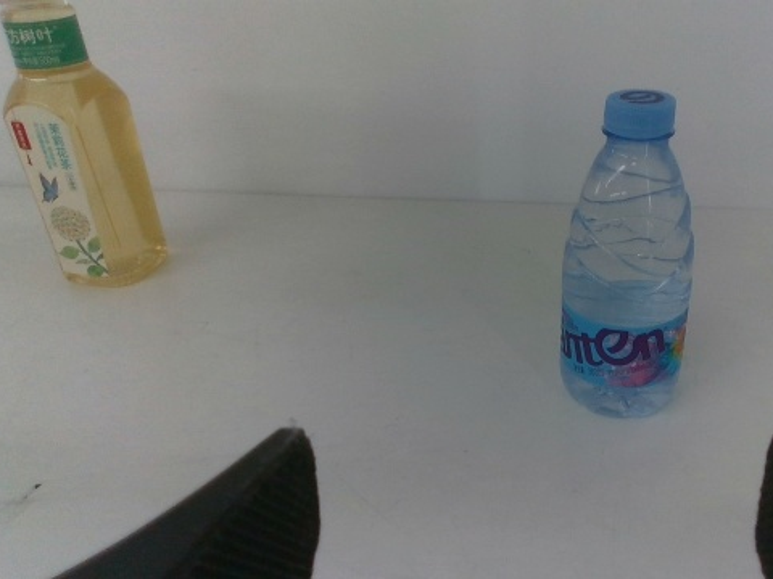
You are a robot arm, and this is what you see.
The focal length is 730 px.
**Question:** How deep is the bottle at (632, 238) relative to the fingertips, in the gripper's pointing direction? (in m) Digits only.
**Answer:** 0.23

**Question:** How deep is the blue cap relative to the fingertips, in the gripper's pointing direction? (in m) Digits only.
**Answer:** 0.22

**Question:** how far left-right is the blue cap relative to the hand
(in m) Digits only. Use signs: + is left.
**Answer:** -0.05

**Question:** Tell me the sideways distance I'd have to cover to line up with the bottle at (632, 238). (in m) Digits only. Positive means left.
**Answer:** -0.05

